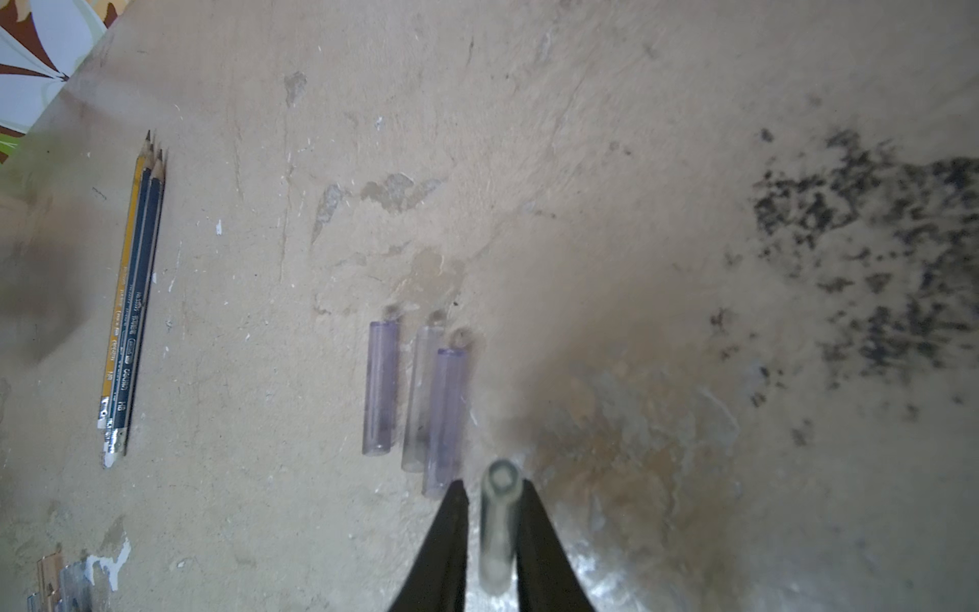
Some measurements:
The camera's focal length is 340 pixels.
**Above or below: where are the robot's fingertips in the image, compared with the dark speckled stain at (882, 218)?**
below

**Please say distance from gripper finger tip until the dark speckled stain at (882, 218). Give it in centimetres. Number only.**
11.8

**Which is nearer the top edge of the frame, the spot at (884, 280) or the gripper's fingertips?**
the spot at (884, 280)

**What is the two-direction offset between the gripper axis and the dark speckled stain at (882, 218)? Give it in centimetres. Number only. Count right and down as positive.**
(9.4, -6.9)

